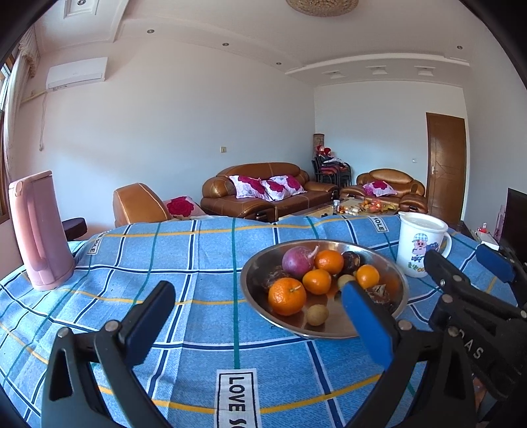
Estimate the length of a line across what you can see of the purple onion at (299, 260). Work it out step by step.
True span: about 4.9 cm
Endpoints: (282, 257), (314, 263)
Apparent span = sqrt((314 - 282)^2 + (263 - 257)^2) = 33 px
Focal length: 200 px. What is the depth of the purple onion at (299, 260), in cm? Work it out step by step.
Distance from the camera = focal length * true span / apparent span = 200 * 4.9 / 33 = 29.7 cm
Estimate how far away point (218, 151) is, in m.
2.760
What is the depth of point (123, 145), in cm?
184.7
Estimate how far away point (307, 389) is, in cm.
13.0
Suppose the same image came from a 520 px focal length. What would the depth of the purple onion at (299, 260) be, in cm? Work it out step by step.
Distance from the camera = focal length * true span / apparent span = 520 * 4.9 / 33 = 77.2 cm
